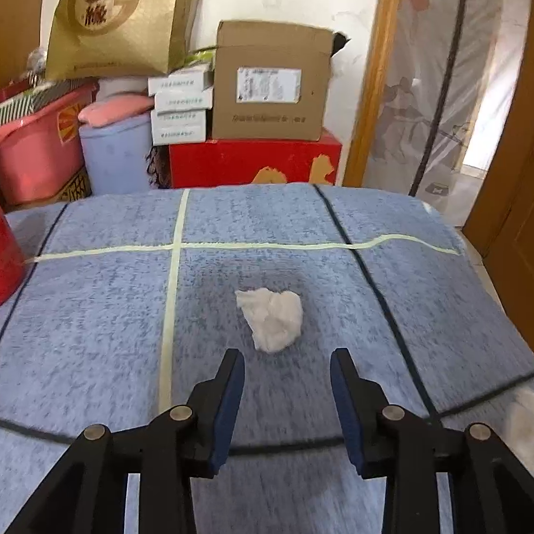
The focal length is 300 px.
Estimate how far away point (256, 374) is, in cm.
16.8
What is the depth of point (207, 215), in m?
0.280
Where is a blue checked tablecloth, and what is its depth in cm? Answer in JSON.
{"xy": [100, 327], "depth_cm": 17.4}
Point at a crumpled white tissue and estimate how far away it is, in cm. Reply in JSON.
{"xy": [273, 321], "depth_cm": 17.2}
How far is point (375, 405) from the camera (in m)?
0.083
